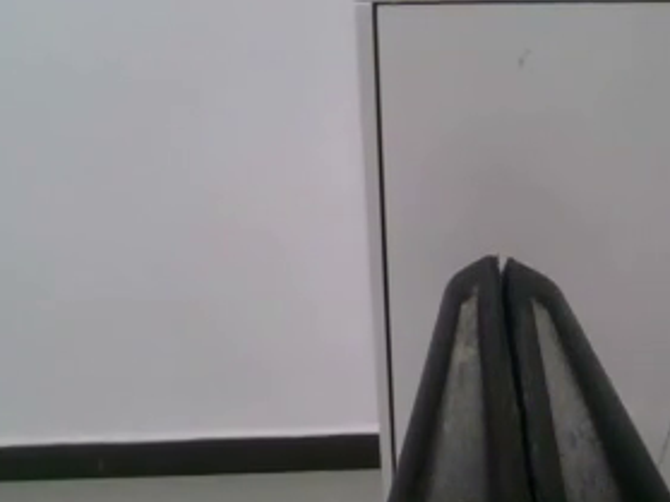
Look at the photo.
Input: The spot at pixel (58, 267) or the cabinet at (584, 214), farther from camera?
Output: The spot at pixel (58, 267)
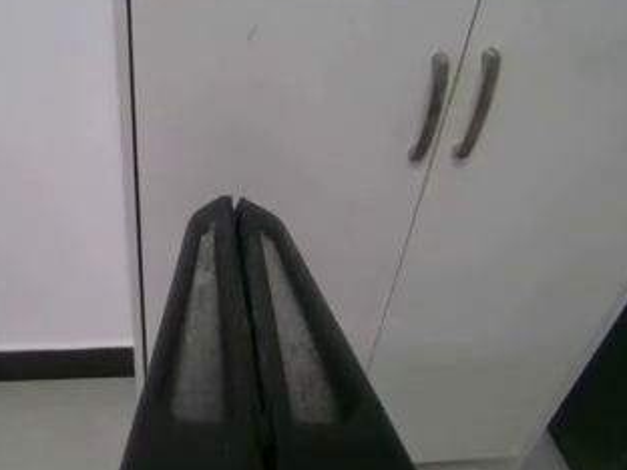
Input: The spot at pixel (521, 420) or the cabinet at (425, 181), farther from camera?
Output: The spot at pixel (521, 420)
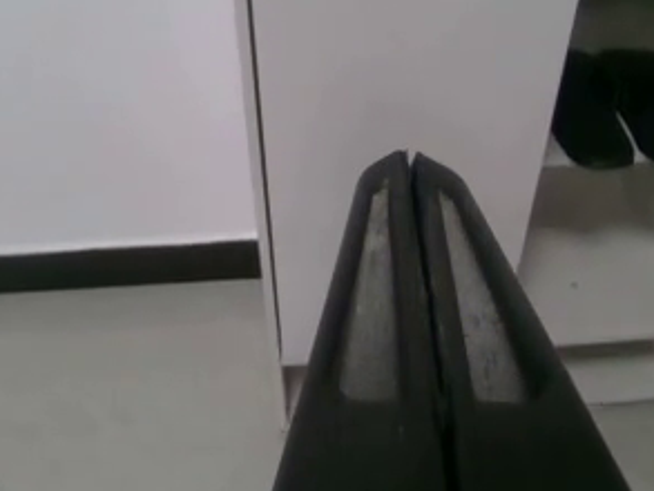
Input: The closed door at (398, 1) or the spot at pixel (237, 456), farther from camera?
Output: The spot at pixel (237, 456)
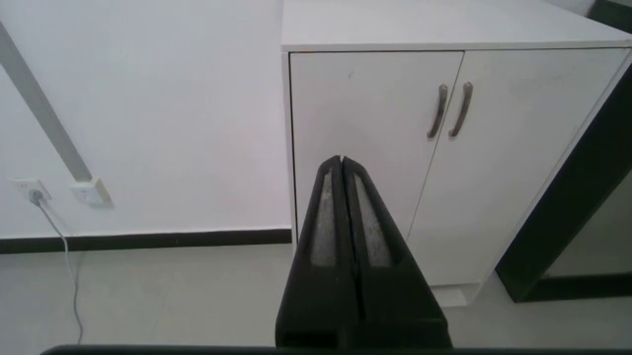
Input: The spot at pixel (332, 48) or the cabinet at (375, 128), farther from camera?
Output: The cabinet at (375, 128)
